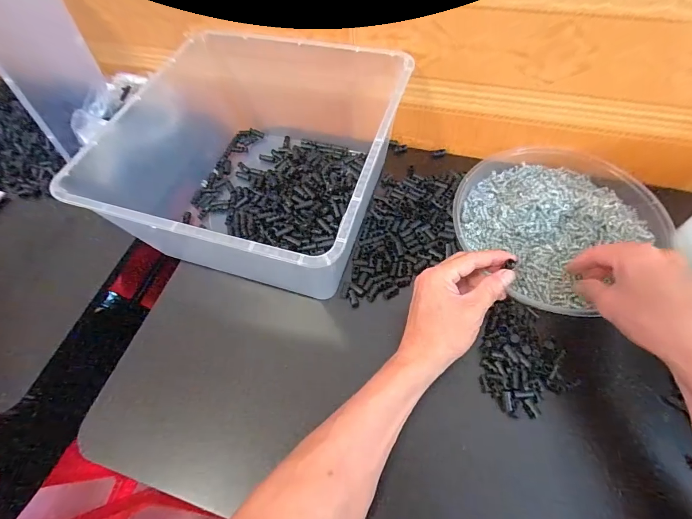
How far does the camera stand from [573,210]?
0.406 meters

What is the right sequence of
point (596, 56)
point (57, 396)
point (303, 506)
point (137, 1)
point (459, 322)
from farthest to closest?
point (57, 396) → point (137, 1) → point (596, 56) → point (459, 322) → point (303, 506)

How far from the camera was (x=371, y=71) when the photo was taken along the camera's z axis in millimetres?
435

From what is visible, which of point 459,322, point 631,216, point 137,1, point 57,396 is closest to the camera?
point 459,322

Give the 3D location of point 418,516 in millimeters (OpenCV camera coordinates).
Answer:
(93, 331, 439)

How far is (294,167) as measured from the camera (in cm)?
48.1

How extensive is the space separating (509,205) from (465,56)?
183 millimetres

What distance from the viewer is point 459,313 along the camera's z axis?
0.309 meters

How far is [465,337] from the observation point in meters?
0.310

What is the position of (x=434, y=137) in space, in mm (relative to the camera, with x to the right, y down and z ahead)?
(128, -177, 495)

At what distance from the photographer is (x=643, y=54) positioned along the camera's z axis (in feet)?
1.105

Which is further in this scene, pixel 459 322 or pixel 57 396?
pixel 57 396

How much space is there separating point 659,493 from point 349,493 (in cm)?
35.4

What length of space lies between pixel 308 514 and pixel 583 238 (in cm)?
40.3

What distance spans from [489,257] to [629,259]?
115 millimetres

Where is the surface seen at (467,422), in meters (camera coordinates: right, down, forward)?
(0.169, 0.226, 0.472)

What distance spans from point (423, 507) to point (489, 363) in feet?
0.785

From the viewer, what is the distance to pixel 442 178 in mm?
479

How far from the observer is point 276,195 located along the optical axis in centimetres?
45.1

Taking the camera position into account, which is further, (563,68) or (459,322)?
(563,68)

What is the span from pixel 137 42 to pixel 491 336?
641 mm

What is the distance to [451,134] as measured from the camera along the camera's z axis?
485 millimetres

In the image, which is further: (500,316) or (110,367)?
(110,367)
